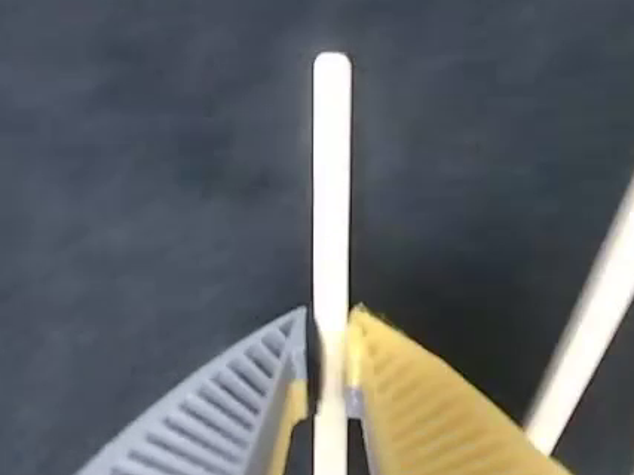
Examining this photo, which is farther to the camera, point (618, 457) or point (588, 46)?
point (618, 457)

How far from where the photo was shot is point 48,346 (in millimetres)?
127

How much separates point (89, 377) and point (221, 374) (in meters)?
0.035

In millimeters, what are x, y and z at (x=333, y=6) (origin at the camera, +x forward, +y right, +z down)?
(104, 3, -36)

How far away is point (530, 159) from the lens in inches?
4.31

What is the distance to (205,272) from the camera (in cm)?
12.0

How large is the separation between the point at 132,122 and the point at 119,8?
0.018 metres

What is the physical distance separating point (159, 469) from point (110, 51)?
0.064m

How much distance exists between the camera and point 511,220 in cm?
11.3

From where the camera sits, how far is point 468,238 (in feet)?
0.376

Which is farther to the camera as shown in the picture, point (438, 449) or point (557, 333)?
point (557, 333)

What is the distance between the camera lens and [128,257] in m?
0.120

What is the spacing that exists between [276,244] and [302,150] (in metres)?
0.017

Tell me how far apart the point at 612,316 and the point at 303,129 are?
0.063 m

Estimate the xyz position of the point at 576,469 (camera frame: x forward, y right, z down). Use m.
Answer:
(0.129, 0.050, 0.045)

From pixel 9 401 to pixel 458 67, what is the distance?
102 mm

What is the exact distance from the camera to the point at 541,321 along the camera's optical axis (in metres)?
0.119

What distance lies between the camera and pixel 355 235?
116 mm

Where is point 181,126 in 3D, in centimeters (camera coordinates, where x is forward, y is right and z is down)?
(11.2, -2.2, -1.8)

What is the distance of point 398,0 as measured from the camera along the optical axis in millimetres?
103
